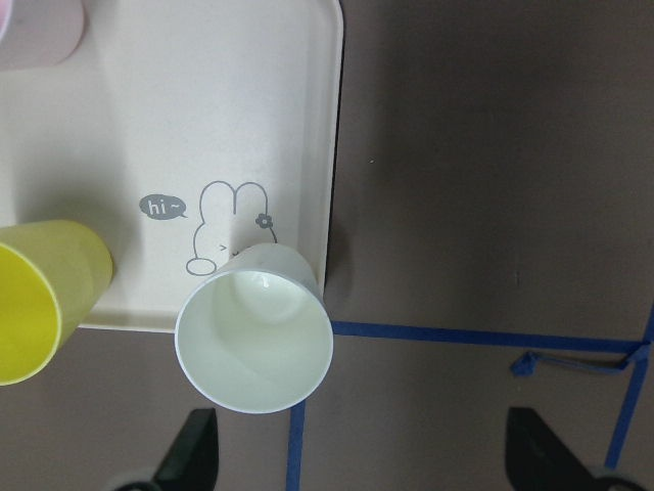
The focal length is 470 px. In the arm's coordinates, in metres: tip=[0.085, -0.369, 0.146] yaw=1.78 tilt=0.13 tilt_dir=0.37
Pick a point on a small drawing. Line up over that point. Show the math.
Small drawing: pixel (237, 220)
Spot straight below the gripper: (344, 278)
Gap right in the image ≈ -0.066 m
Gap up in the image ≈ 0.042 m
Image right, in the arm's axes = (cos(yaw), sin(yaw)) = (cos(1.78), sin(1.78)) = (-0.208, 0.978)
Image up, in the arm's axes = (-sin(yaw), cos(yaw)) = (-0.978, -0.208)
Move = gap right * image right + gap up * image up = -0.066 * (-0.208, 0.978) + 0.042 * (-0.978, -0.208) = (-0.027, -0.073) m
Goal = tip + move = (0.085, -0.369) + (-0.027, -0.073) = (0.058, -0.442) m
Length of the move = sqrt((-0.027)^2 + (-0.073)^2) = 0.078 m
Already lined up (within 0.02 m)? 0.078 >= 0.02, so no
